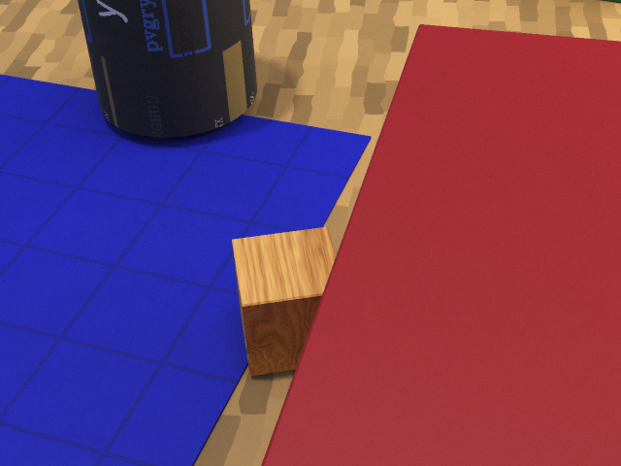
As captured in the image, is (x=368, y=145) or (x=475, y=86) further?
(x=368, y=145)

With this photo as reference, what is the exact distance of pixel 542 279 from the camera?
22.7cm

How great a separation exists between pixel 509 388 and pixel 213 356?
0.527ft

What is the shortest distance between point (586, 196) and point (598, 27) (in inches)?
11.62

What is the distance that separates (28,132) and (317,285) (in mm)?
204

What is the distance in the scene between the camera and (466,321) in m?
0.217

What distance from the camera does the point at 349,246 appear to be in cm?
23.9

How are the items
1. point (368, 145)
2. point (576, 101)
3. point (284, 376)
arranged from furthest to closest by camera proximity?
point (368, 145)
point (284, 376)
point (576, 101)

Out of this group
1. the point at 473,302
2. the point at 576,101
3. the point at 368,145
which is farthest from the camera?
the point at 368,145

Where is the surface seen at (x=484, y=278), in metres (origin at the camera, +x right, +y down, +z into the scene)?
(0.041, 0.011, 0.228)

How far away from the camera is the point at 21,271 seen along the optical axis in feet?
1.256

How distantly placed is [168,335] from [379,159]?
125 millimetres

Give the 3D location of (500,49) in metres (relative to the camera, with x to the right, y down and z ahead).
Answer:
(0.060, -0.058, 0.309)

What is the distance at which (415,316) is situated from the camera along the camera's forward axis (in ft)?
0.720

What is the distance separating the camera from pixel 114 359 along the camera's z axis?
0.344 m

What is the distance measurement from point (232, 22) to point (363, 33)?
118mm

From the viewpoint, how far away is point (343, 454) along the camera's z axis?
7.52 inches

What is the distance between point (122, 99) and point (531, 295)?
0.851ft

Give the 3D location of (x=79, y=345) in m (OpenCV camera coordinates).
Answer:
(-0.083, 0.040, 0.351)

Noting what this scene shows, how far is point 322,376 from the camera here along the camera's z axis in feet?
0.679

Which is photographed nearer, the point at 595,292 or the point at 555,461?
the point at 555,461

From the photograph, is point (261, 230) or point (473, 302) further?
point (261, 230)

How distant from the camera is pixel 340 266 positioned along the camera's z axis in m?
0.233
